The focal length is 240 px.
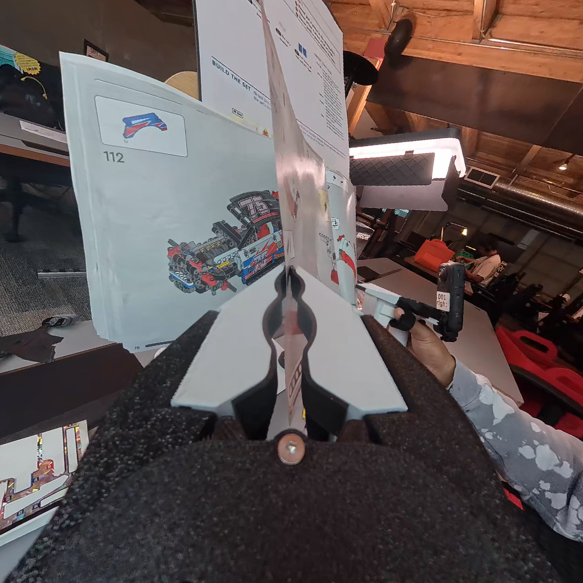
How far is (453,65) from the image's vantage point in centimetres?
312.9

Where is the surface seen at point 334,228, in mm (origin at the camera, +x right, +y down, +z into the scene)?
(63, -93, 361)

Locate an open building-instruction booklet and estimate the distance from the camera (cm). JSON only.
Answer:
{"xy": [158, 205], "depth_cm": 19.2}

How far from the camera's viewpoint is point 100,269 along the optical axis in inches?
7.36

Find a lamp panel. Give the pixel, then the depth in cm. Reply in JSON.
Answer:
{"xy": [410, 158], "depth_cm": 45.8}

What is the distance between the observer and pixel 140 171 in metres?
0.183

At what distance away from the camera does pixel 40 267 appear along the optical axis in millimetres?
1395

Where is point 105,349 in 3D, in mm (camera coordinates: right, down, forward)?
(-272, 84, 357)

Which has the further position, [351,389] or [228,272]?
[228,272]

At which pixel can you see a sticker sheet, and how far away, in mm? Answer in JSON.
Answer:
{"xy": [31, 473], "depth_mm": 216}

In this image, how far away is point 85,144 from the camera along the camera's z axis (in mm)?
168

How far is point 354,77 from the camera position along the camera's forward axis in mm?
2023

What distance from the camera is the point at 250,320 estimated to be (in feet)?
0.304

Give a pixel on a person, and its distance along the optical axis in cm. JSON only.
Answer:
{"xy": [486, 261], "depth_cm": 357.6}

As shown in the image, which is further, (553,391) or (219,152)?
(553,391)

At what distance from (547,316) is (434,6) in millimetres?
4851

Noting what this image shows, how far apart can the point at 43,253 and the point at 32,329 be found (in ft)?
2.375

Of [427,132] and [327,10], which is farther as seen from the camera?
[427,132]

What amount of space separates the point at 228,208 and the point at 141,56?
5.229m

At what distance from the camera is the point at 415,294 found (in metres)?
1.264
